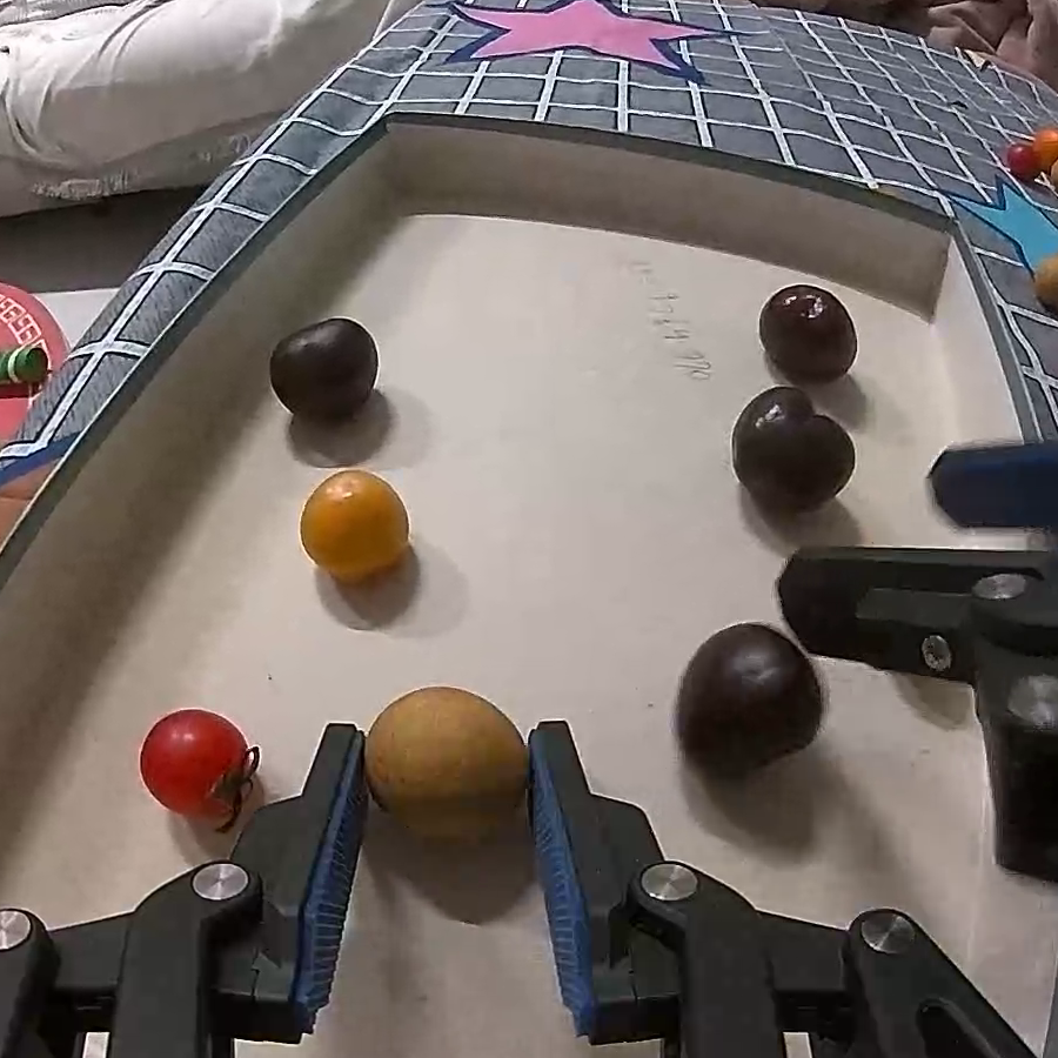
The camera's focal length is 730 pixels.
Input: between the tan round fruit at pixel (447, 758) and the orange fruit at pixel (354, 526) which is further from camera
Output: The orange fruit.
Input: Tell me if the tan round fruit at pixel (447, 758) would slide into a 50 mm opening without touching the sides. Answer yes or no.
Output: yes
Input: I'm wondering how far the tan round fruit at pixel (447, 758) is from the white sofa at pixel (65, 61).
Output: My estimate is 1379 mm.
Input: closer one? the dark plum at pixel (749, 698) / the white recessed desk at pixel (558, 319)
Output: The dark plum is in front.
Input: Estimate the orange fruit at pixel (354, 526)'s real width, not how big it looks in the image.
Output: Looks like 22 mm.
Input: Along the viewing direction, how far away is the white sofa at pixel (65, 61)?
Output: Maybe 913 mm.
